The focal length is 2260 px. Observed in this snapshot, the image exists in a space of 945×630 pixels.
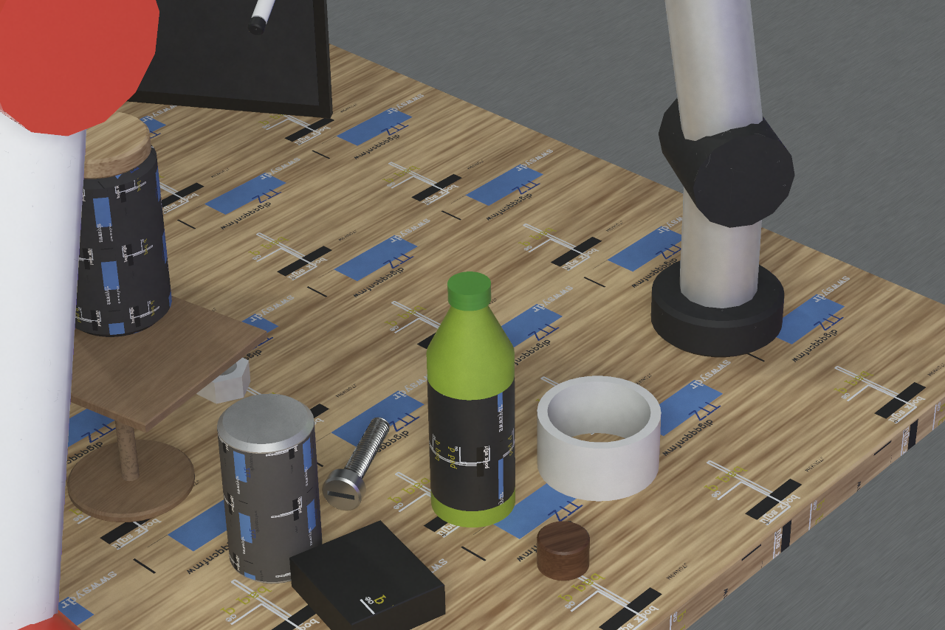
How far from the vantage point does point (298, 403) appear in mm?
1549

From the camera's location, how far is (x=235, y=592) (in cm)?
157.2

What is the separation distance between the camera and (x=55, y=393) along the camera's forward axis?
1.25 meters

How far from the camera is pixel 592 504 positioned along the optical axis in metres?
1.65

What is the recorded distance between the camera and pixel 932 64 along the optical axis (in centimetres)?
392.9

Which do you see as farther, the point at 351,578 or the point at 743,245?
the point at 743,245

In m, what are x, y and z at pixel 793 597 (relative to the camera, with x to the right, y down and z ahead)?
(0.392, 0.346, 2.763)

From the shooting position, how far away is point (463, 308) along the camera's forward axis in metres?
1.54

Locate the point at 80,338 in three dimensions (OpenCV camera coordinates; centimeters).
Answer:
(-27.9, 1.7, 160.5)

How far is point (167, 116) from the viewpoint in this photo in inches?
84.63

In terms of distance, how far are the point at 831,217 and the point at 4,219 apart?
246.1 centimetres

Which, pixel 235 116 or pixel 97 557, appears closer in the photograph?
pixel 97 557

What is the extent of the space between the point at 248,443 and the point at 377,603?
0.14m

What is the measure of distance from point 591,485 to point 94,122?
23.56 inches

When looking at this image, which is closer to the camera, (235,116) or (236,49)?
(236,49)

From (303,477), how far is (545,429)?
201 millimetres

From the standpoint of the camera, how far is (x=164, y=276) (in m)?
1.60
